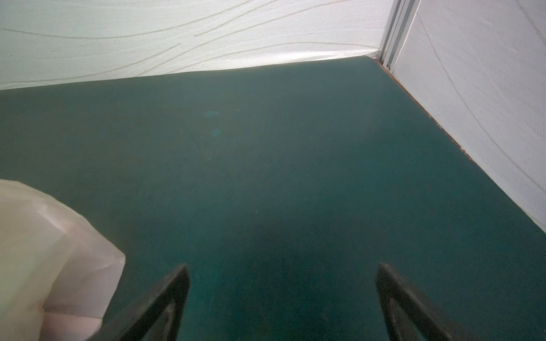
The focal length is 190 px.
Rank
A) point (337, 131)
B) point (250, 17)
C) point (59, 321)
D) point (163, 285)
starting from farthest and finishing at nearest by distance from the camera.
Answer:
1. point (250, 17)
2. point (337, 131)
3. point (59, 321)
4. point (163, 285)

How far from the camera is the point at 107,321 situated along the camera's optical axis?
141mm

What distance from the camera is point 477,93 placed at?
24.6 cm

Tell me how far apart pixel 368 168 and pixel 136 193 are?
259mm

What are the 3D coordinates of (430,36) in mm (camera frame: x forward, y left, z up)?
(302, -237, 191)

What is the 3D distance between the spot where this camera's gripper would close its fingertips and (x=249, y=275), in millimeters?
77

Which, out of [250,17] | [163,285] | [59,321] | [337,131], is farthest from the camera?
[250,17]

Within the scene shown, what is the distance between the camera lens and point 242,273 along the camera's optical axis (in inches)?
6.22

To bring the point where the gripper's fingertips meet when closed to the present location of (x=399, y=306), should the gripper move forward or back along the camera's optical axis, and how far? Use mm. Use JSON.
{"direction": "back", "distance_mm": 18}

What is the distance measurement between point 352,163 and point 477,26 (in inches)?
9.03

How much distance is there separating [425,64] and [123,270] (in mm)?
470

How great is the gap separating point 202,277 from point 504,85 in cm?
37.0

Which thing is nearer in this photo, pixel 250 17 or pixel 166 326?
pixel 166 326

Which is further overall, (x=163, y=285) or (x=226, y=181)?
(x=226, y=181)

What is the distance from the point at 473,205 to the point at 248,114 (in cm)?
28.0

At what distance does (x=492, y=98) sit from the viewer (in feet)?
0.76

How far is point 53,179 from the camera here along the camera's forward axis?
0.729 ft

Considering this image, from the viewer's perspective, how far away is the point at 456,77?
0.886ft

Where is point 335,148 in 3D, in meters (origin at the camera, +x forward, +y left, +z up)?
(0.240, -0.070, 0.019)

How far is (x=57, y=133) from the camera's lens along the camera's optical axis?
272 millimetres

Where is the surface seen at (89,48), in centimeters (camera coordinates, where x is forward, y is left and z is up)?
(34.4, 34.6, 19.6)

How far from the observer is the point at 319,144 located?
0.801 ft

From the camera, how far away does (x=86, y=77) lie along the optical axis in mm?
375

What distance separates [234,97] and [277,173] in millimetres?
166

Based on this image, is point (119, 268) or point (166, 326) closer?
point (166, 326)

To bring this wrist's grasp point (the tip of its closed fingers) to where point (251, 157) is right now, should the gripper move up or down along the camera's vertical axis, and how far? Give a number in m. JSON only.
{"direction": "up", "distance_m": 0.058}

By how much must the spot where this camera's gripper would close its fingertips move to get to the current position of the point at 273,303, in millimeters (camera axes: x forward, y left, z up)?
(51, 5, -49)
